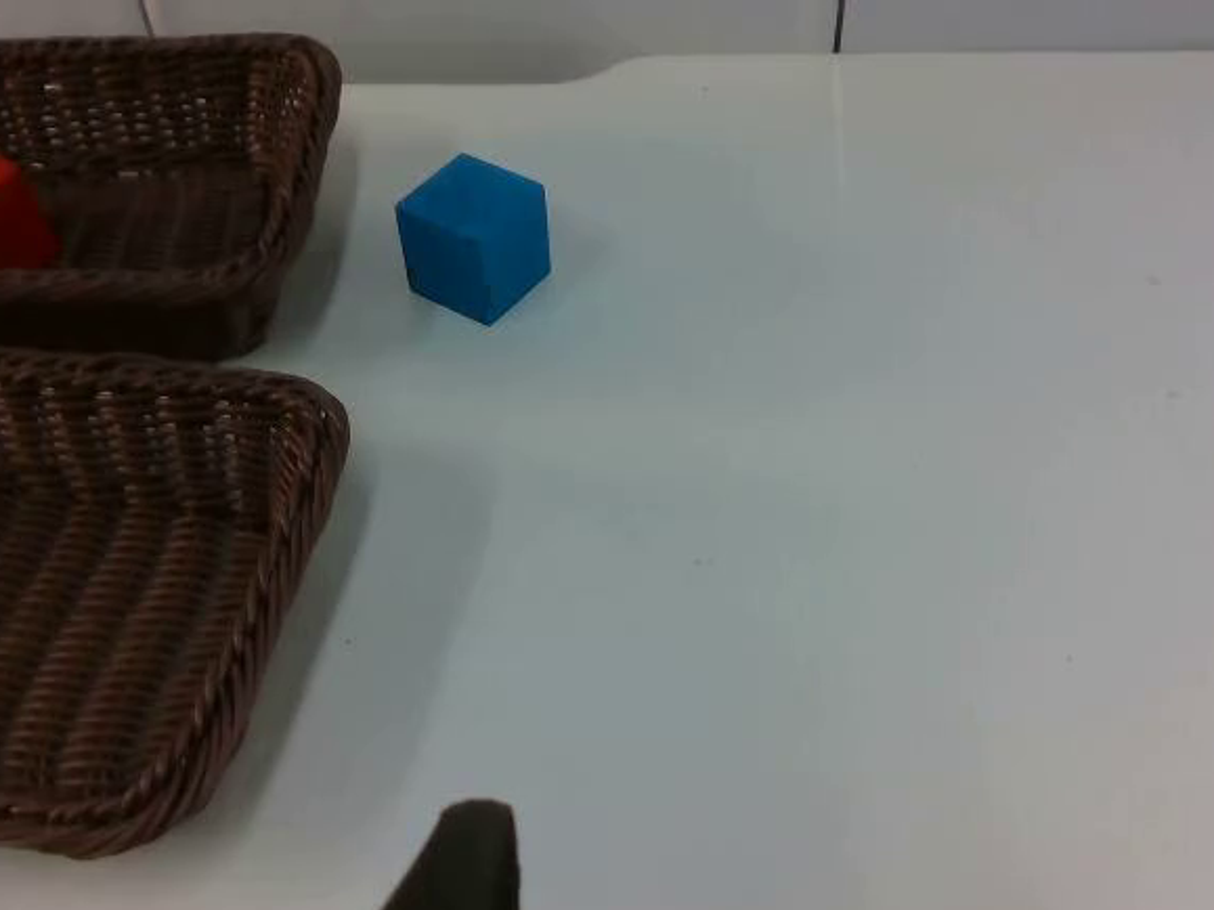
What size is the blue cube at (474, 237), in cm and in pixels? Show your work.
Physical span: about 7.6 cm
Opposite edges: (396, 205), (547, 268)
Span in pixels = sqrt((547 - 396)^2 + (268 - 205)^2) = 164 px
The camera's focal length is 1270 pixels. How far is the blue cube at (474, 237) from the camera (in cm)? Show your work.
Depth = focal length * physical span / span in pixels = 1270 * 7.6 / 164 = 58.9 cm
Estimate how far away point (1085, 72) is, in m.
0.69
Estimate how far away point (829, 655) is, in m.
0.46
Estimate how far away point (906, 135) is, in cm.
66.7
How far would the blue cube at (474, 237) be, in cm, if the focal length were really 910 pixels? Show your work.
Depth = focal length * physical span / span in pixels = 910 * 7.6 / 164 = 42.2 cm
